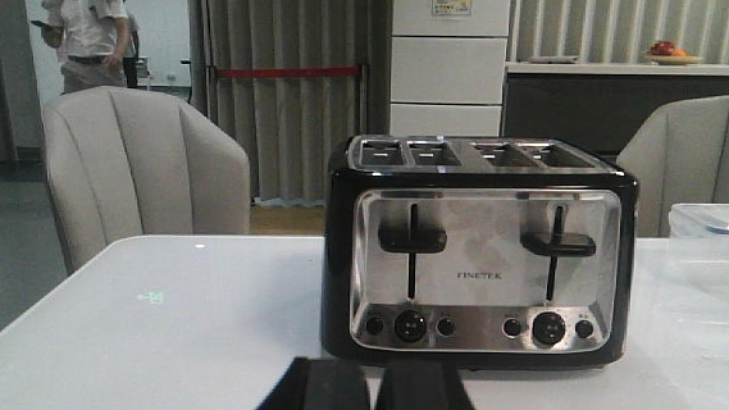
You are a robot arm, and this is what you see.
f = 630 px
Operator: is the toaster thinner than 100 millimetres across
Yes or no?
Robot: no
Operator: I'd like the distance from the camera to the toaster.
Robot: ~503 millimetres
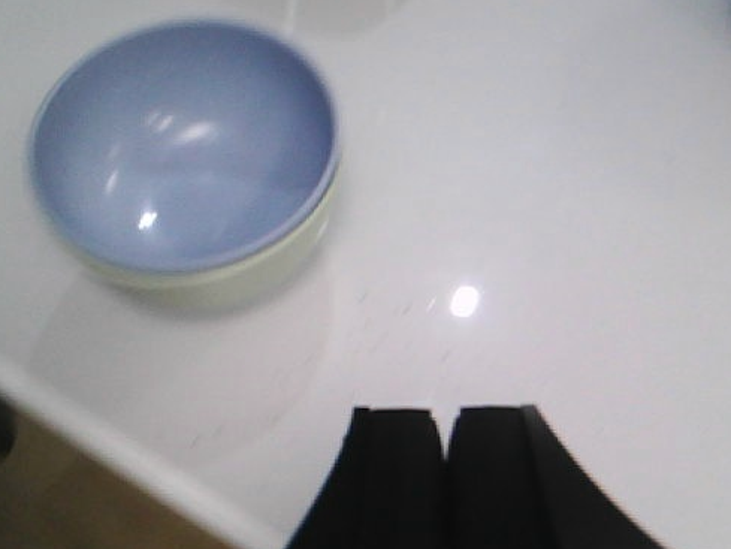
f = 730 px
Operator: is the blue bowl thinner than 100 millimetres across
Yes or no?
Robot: no
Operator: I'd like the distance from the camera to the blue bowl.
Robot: ~395 millimetres
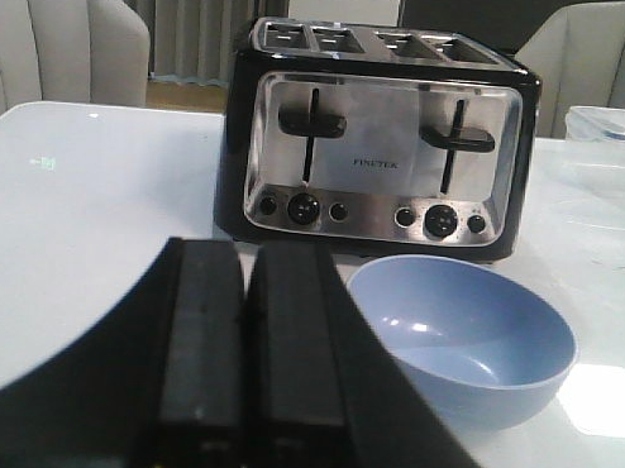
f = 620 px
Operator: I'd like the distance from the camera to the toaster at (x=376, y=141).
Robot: ~502 millimetres
